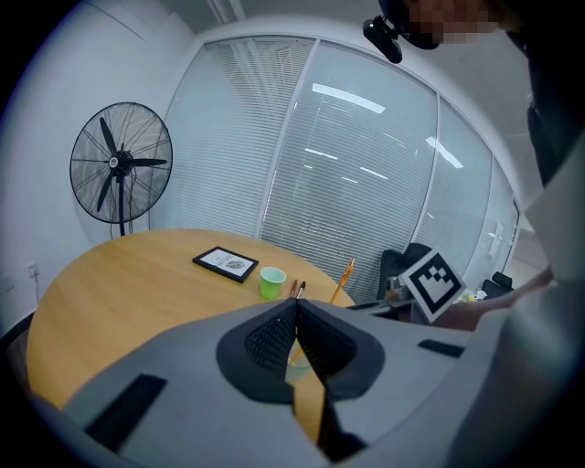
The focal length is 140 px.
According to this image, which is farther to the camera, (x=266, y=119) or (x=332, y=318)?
(x=266, y=119)

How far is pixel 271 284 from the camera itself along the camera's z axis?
353 mm

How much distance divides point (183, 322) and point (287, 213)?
0.754 meters

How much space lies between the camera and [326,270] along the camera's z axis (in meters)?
0.946

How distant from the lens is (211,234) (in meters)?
0.673

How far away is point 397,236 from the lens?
85.3 centimetres

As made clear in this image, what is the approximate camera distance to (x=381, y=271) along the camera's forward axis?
0.807m

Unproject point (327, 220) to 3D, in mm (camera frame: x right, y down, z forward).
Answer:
(215, -81, 864)

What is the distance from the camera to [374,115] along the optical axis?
2.193 feet

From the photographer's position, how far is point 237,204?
0.867m

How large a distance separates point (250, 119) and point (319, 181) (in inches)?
24.11

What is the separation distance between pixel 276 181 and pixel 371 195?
0.614 metres

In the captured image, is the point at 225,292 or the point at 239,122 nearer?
the point at 225,292

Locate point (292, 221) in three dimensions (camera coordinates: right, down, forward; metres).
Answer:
(-0.013, -0.075, 0.882)

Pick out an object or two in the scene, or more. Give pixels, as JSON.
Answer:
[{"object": "stick", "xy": [344, 281]}]

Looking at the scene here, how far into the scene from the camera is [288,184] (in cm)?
82.8

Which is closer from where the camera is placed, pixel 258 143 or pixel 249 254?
pixel 249 254

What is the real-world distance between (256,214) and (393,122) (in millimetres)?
1143
